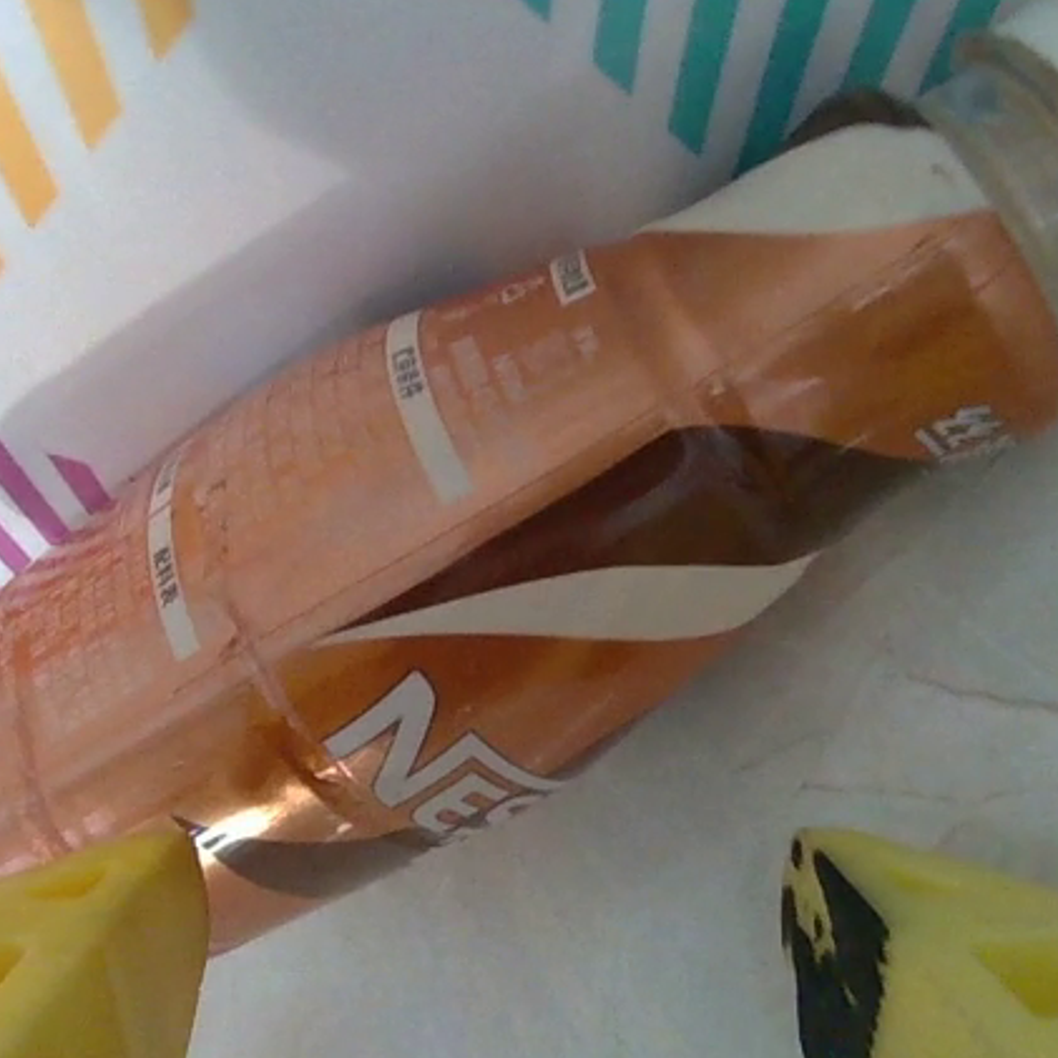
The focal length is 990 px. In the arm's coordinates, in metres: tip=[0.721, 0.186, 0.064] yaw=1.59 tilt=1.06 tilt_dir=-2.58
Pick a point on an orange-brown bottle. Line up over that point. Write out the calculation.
Orange-brown bottle: pixel (355, 624)
Spot straight below the gripper: (696, 884)
Offset right in the image ≈ 0.000 m
Offset up in the image ≈ 0.022 m
Image right, in the arm's axes = (cos(yaw), sin(yaw)) = (cos(1.59), sin(1.59)) = (-0.019, 1.000)
Image up, in the arm's axes = (-sin(yaw), cos(yaw)) = (-1.000, -0.019)
Move = offset right × image right + offset up × image up = 0.000 × (-0.019, 1.000) + 0.022 × (-1.000, -0.019) = (-0.022, 0.000) m
New position = tip + move = (0.721, 0.186) + (-0.022, 0.000) = (0.699, 0.186) m
Distance to move = √((-0.022)² + 0.000²) = 0.022 m
Lined up already (within 0.02 m)? 0.022 ≥ 0.02, so no
